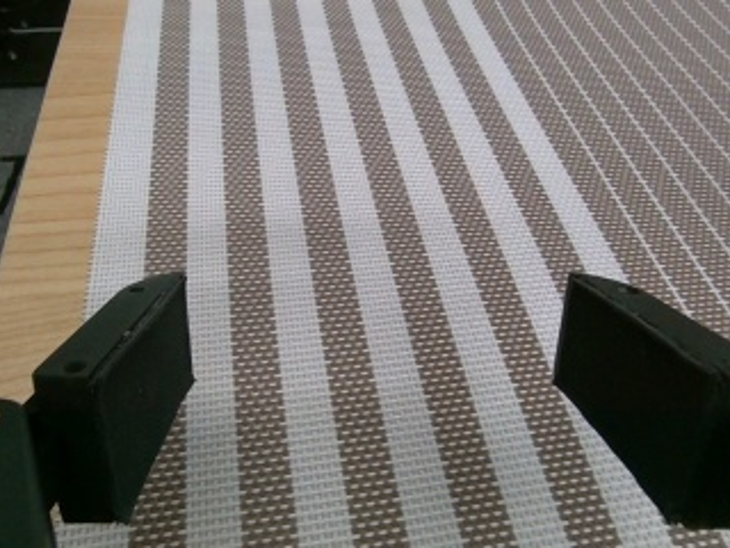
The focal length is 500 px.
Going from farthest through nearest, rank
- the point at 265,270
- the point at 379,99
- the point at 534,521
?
the point at 379,99 → the point at 265,270 → the point at 534,521

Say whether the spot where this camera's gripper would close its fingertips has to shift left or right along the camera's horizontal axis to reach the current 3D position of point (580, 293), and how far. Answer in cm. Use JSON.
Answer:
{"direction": "right", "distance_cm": 3.6}

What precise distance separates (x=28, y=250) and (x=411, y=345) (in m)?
0.108

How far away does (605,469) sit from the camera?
11.6cm

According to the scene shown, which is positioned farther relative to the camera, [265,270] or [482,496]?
[265,270]

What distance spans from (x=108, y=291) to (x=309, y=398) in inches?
2.38

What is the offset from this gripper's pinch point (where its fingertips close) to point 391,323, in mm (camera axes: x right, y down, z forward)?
(5, 5, 17)

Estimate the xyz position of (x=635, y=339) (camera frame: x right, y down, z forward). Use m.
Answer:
(0.041, 0.010, 0.077)

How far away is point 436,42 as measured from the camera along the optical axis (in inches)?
8.11

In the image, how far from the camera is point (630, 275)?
0.149 m

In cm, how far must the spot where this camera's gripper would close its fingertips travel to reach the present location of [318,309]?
2.2

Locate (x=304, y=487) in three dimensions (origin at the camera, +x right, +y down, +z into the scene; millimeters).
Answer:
(-13, 46, 106)

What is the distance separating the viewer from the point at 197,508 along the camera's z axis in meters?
0.101

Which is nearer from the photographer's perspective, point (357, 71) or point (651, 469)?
point (651, 469)

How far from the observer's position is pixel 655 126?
7.46 inches

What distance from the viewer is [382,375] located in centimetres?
12.2

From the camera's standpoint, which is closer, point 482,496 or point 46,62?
point 482,496

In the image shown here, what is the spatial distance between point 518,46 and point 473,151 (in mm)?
71

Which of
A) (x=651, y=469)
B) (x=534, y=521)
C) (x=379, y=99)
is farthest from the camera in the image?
(x=379, y=99)

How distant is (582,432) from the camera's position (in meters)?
0.120

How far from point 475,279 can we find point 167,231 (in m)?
0.089

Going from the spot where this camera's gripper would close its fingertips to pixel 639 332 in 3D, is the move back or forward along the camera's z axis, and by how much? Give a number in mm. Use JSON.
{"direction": "back", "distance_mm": 38}

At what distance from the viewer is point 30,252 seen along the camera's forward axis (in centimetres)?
13.0

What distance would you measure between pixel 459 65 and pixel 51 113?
151 mm

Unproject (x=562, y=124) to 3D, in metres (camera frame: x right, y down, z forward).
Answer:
(0.071, -0.054, 0.184)

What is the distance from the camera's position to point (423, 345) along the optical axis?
0.128 m
